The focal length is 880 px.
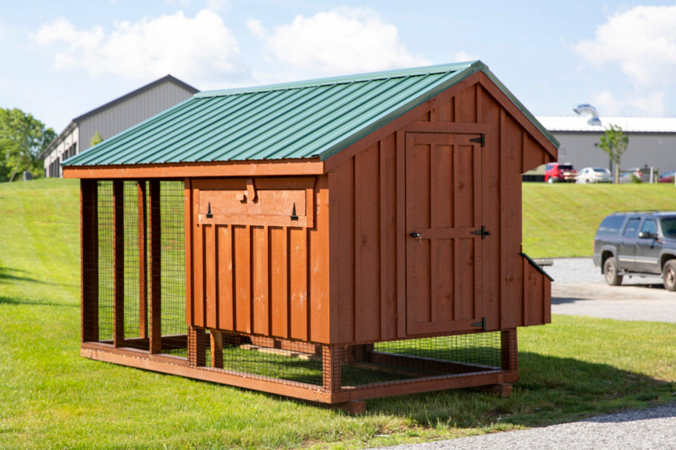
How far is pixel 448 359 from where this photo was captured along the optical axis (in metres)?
11.6

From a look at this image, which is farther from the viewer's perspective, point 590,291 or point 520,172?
point 590,291

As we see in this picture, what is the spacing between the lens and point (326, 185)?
317 inches

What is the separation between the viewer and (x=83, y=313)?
1153cm

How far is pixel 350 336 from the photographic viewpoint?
26.9 feet

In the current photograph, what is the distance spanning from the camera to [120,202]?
11.0 m

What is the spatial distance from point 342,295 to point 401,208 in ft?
3.58

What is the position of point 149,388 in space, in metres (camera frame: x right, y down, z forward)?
(-2.06, 1.79, 9.55)

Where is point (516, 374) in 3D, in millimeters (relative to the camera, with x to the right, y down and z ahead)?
(1964, 1643, 9646)

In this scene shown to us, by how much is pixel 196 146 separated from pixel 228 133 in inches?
15.9

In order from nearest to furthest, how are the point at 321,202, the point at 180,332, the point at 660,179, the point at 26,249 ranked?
the point at 321,202
the point at 180,332
the point at 26,249
the point at 660,179

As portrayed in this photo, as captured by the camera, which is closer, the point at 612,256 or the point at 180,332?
the point at 180,332

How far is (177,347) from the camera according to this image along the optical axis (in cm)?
1215

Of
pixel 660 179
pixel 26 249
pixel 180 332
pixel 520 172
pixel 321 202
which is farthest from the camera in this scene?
pixel 660 179

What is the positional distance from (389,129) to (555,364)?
431 cm

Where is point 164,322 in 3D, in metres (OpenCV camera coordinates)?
(-3.15, 1.77, 15.86)

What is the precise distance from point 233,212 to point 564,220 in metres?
31.5

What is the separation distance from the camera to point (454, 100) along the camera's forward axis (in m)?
9.06

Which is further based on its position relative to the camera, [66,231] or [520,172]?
[66,231]

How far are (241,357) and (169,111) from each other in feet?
12.0

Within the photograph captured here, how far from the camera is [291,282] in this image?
845cm

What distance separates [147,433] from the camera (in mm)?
7437

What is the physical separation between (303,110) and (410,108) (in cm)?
169
